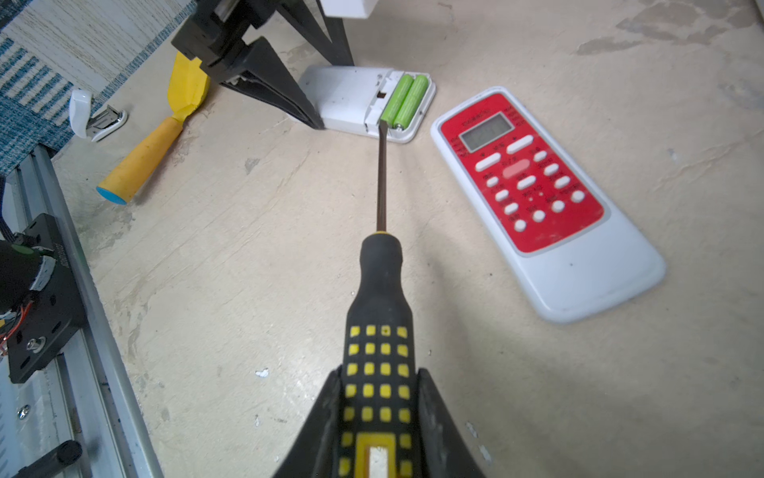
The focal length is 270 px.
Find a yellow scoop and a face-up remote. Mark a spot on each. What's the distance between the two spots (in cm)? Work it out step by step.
Yellow scoop: at (117, 188), depth ≈ 25.7 cm
Face-up remote: at (582, 259), depth ≈ 12.1 cm
Offset in the image plane ≈ 34.4 cm
Depth offset = 25.7 - 12.1 = 13.6 cm
Total distance = √(offset in the image plane² + depth offset²) = √(34.4² + 13.6²) = 37.0 cm
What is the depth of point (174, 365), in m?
0.193
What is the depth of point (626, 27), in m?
0.175
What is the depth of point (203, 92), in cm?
30.5
